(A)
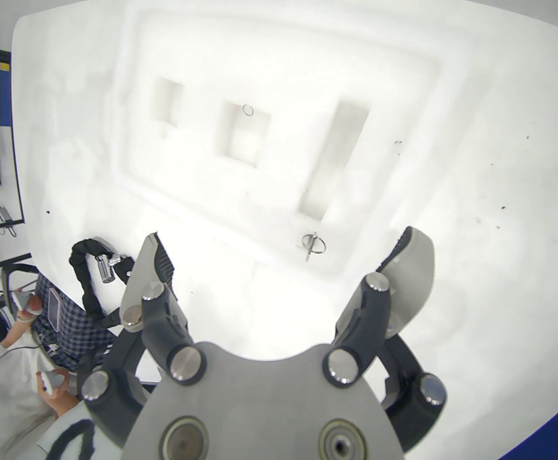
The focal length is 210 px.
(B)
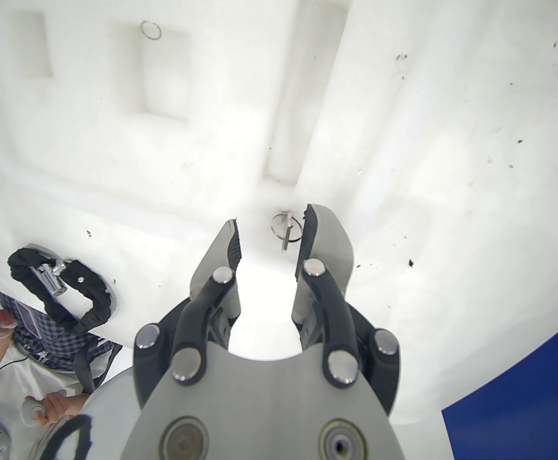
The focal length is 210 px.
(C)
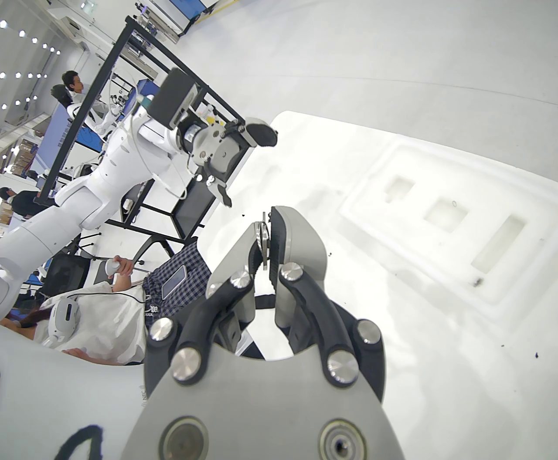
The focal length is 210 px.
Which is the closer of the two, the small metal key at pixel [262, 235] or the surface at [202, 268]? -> small metal key at pixel [262, 235]
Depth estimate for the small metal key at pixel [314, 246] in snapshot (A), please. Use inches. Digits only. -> 7.4
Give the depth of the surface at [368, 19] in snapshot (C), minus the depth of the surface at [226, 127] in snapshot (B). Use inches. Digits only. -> 57.8
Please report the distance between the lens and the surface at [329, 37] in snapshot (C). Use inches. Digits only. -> 71.2
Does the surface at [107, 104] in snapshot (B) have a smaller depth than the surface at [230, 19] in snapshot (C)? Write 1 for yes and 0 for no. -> 1
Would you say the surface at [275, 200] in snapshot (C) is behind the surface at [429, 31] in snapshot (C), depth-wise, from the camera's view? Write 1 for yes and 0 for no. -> 0
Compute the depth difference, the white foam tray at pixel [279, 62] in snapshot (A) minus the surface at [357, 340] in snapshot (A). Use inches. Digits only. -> 3.8
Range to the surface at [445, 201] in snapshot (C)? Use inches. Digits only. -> 13.7
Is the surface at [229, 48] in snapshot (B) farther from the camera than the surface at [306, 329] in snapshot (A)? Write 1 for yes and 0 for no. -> 0
